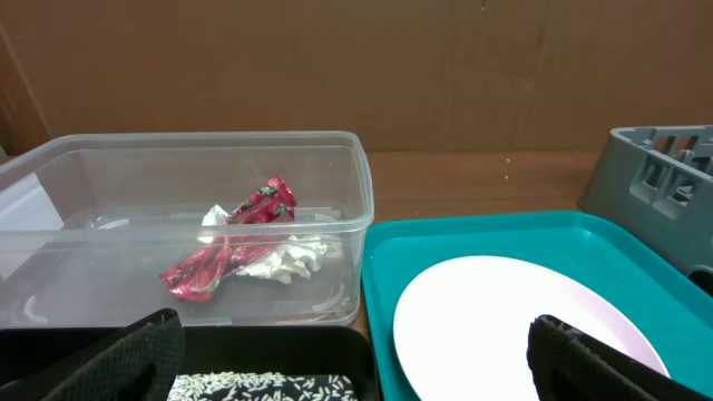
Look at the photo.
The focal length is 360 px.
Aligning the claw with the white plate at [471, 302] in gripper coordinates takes 98 mm to the right and 142 mm down.
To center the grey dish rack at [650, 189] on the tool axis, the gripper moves 314 mm to the right and 86 mm down.
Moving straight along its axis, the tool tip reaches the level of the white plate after 170 mm.
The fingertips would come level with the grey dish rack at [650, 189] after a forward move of 281 mm.
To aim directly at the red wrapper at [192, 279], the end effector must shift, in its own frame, down.
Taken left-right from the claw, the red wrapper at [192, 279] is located 124 mm to the left.
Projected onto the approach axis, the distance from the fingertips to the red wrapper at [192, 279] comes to 147 mm.
